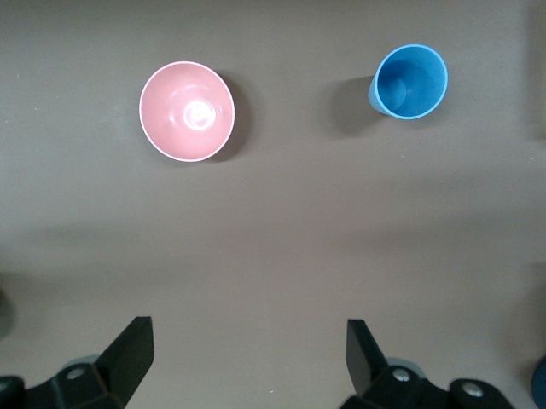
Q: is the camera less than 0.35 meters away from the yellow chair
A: Not visible.
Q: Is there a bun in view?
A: No.
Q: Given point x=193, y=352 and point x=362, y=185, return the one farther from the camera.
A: Point x=193, y=352.
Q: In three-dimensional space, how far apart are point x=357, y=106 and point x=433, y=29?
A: 0.147 meters.
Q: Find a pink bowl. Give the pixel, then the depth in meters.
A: x=187, y=111, 0.498 meters
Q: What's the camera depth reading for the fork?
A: Not in this picture.
